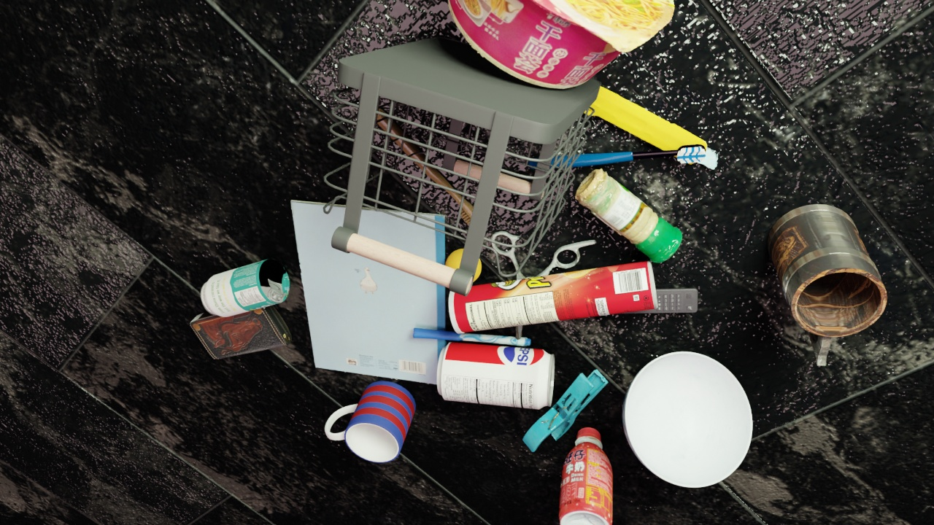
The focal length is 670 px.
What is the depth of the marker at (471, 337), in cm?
80.4
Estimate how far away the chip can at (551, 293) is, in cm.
71.6
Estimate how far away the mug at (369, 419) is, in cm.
88.6
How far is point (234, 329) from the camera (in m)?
0.873
